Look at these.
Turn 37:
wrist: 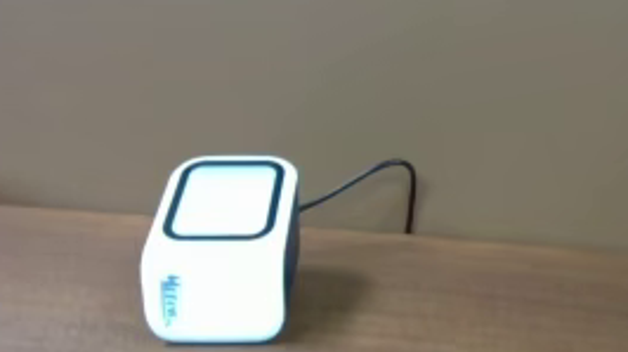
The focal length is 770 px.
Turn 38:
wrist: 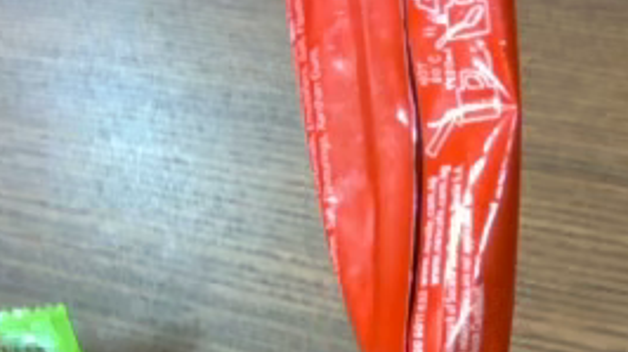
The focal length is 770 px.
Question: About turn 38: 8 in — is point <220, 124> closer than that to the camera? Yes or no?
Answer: No.

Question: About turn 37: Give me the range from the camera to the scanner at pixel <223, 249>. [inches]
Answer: 19

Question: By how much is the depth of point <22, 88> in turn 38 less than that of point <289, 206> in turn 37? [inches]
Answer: 9

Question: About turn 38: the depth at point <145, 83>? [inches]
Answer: 10

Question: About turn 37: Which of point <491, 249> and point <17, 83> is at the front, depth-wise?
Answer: point <491, 249>

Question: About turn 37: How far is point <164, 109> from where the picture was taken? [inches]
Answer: 27

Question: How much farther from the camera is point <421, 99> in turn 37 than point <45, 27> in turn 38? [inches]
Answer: 13

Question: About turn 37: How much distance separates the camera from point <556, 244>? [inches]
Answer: 24

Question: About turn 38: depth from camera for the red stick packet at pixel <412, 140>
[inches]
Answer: 3

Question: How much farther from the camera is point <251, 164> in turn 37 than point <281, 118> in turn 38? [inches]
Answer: 13

